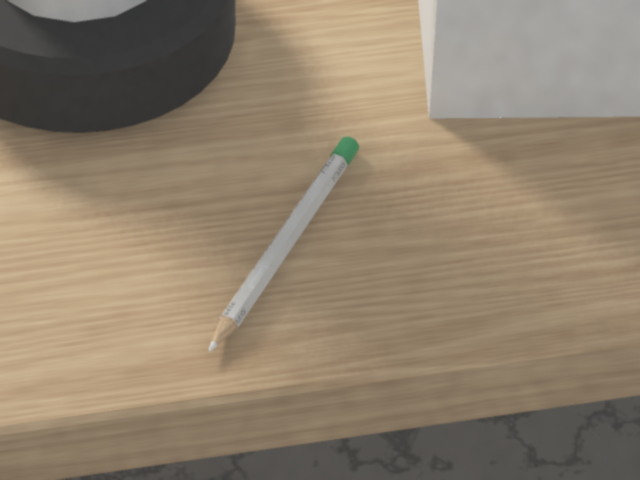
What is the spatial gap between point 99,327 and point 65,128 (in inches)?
3.45

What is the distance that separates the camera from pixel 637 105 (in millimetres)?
849

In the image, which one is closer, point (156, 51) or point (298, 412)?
point (298, 412)

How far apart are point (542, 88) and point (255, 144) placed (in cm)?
10.1

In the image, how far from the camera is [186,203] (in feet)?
2.689

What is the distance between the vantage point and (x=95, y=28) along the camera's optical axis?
82.7cm

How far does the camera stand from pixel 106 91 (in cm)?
82.4

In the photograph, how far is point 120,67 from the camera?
819mm

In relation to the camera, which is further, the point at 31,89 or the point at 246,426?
the point at 31,89

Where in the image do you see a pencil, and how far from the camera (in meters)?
[285, 239], 0.800 meters

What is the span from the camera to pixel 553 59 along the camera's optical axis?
32.74 inches

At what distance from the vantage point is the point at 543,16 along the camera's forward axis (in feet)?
2.681

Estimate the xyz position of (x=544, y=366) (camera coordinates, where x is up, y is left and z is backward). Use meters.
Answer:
(-0.041, -0.072, -0.781)

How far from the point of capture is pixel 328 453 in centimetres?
173.4

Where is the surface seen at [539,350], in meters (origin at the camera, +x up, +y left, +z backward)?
(-0.035, -0.070, -0.777)

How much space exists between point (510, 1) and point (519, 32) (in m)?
0.015

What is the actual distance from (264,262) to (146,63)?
0.084m
